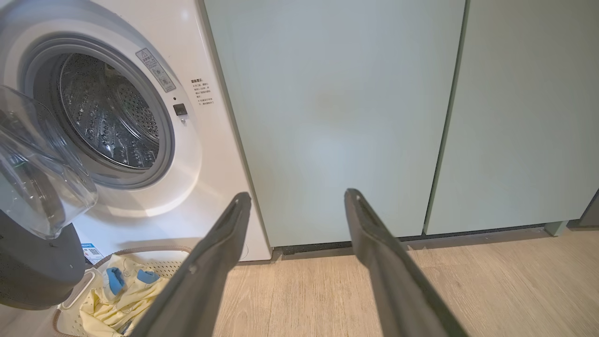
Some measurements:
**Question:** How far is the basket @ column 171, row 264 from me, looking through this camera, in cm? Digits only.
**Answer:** 62.3

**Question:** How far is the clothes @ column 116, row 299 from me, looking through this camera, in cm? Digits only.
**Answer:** 53.7

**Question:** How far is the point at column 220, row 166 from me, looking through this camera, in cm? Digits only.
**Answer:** 50.6

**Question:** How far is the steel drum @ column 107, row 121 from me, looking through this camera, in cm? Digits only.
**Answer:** 53.9

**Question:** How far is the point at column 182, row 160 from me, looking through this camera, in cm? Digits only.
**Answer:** 52.0

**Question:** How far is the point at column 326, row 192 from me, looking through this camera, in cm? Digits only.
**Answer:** 54.2

